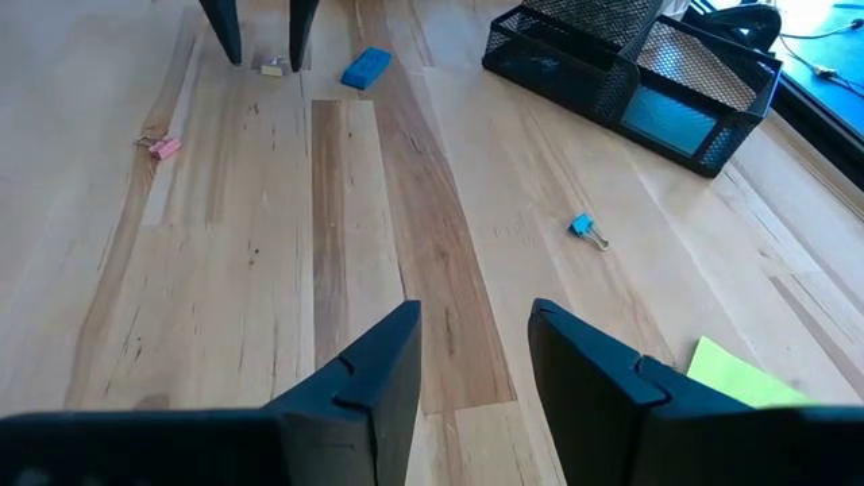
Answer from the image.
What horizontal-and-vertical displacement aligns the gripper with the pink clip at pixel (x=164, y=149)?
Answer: The offset is 178 mm left and 17 mm up.
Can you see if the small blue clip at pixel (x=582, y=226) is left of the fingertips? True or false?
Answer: false
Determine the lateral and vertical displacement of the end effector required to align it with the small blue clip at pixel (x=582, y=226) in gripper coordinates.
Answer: In the tool frame, pointing the fingers straight at the small blue clip at pixel (x=582, y=226) calls for a shift of 74 mm right and 27 mm down.
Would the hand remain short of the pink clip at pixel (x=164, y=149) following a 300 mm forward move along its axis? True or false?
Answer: false
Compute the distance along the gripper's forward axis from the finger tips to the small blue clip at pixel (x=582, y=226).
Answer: Still 156 mm.
